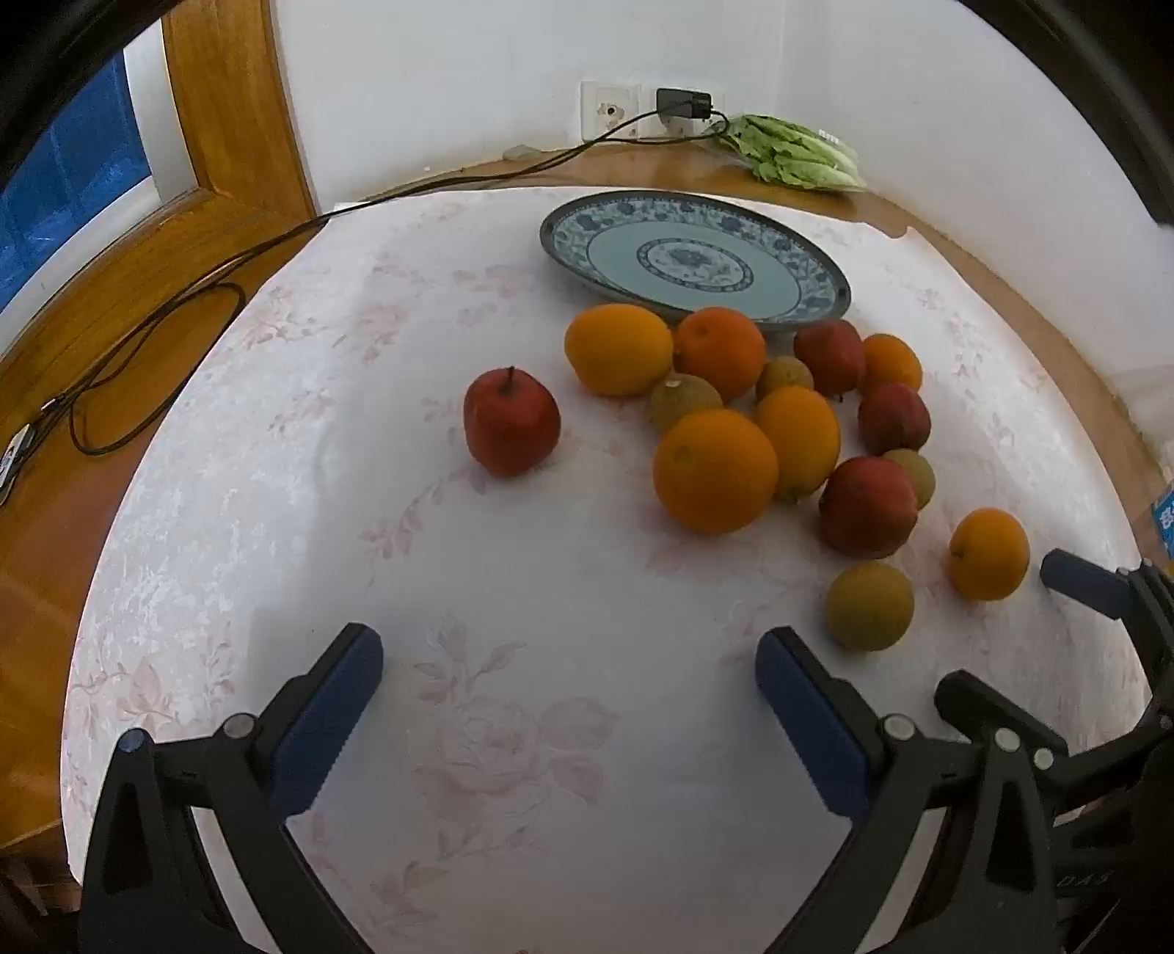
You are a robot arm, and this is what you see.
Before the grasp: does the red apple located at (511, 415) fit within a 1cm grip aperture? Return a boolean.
False
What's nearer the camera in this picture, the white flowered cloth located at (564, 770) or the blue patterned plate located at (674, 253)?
The white flowered cloth.
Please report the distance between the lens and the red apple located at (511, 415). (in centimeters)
Close to 12.6cm.
